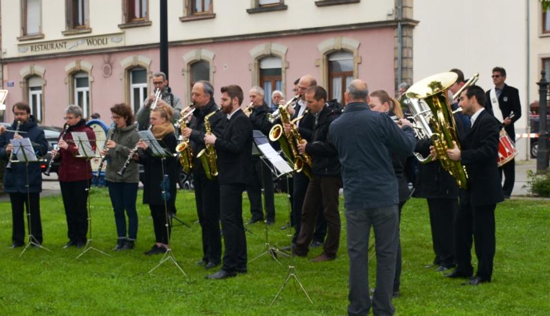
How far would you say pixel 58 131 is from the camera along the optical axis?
28.4 metres

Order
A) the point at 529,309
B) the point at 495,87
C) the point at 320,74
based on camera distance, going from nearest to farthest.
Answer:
the point at 529,309 < the point at 495,87 < the point at 320,74

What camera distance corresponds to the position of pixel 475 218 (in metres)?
9.05

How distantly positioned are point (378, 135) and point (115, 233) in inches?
253

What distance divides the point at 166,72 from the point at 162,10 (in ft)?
6.95

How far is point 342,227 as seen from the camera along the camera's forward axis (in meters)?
13.3

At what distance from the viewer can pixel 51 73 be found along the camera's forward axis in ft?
120

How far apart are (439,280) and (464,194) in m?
0.92

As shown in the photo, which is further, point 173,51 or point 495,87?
point 173,51

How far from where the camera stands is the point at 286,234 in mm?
12458

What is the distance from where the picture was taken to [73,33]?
35560 mm

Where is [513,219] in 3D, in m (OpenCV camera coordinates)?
(3.45, 0.89, 13.33)

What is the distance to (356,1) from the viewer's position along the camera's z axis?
1110 inches

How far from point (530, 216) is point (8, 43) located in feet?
96.1

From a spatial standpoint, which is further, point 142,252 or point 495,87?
point 495,87

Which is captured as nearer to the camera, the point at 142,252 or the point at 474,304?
the point at 474,304

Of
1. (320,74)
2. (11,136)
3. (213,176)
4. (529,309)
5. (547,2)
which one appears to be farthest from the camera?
(320,74)

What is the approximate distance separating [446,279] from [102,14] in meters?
27.4

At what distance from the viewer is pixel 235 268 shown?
9.74 metres

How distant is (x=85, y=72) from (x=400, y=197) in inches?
1119

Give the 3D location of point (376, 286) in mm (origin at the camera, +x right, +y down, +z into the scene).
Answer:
(868, 1101, 7847)

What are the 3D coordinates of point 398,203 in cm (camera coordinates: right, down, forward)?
(110, 40, 816)

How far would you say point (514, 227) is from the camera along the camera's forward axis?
12.6 metres
